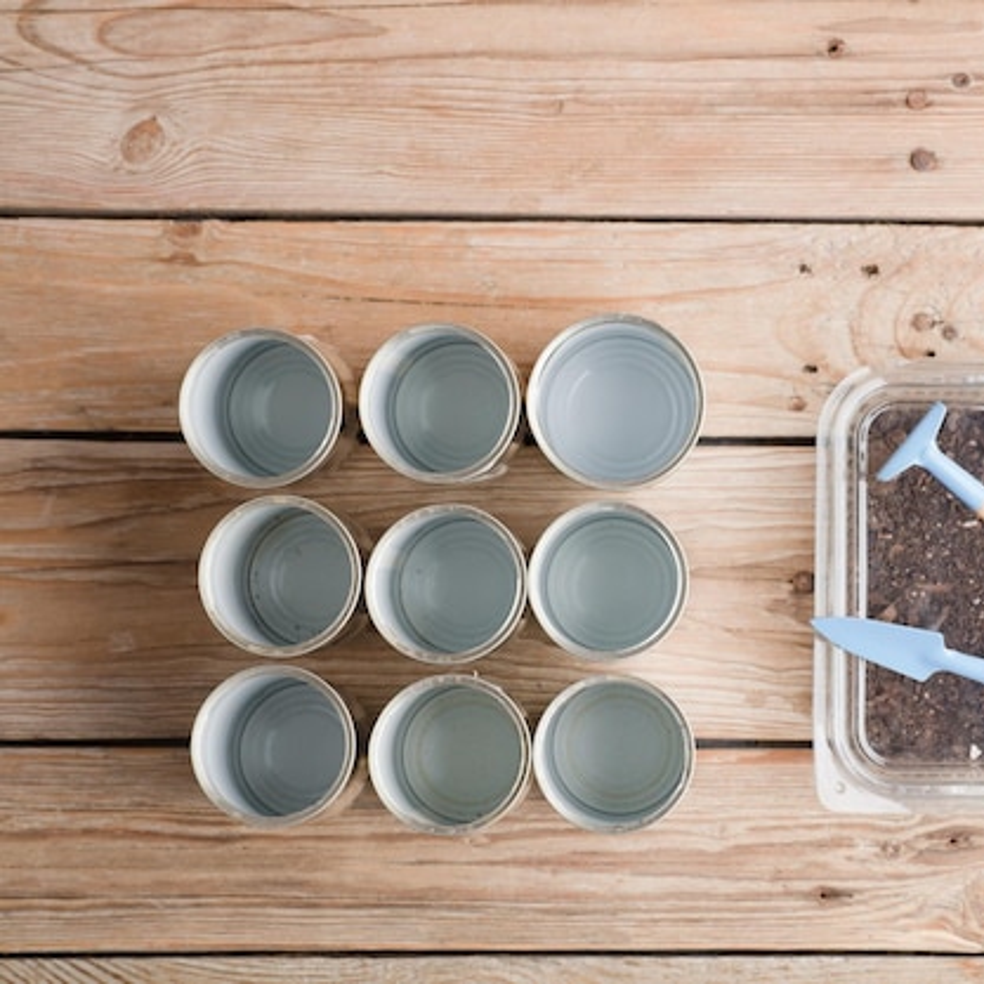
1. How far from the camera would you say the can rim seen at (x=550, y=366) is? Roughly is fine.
It's 77 centimeters away.
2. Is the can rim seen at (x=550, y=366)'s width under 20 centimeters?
Yes.
